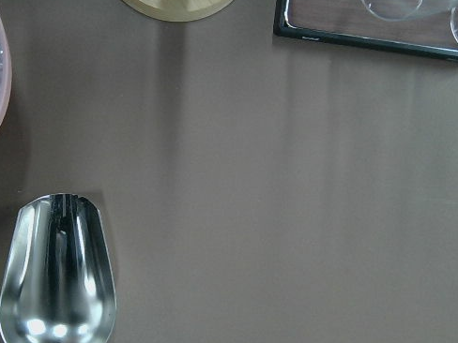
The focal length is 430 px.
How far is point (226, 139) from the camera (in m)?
0.41
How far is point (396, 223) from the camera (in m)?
0.43
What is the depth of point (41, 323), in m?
0.37
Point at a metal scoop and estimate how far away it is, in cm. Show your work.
Location: (56, 279)
Edge pixels: (0, 297), (116, 306)
Size in pixels = sqrt((116 - 0)^2 + (306 - 297)^2) = 116 px
Real size: about 9.7 cm
Distance = focal length * real size / size in pixels = 430 * 9.7 / 116 = 36.0 cm
